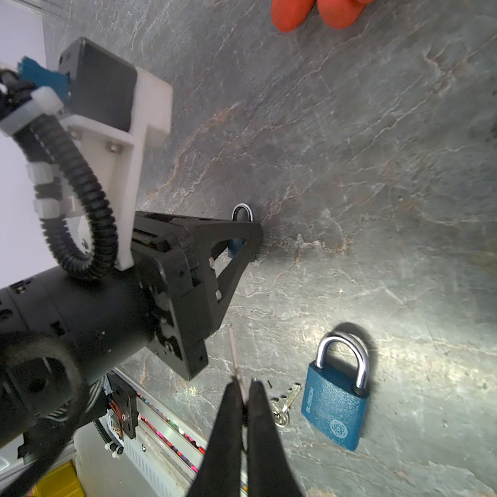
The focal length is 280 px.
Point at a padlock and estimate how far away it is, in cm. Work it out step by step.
Position in the image: (335, 394)
Endpoints: (326, 435), (351, 334)
Size in the image = √((351 − 326)² + (435 − 334)²) = 104 px
Actual size ≈ 6.2 cm
Depth = focal length × actual size / size in the image = 280 × 6.2 / 104 = 16.7 cm
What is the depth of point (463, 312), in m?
0.132
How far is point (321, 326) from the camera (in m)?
0.186
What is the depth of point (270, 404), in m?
0.220
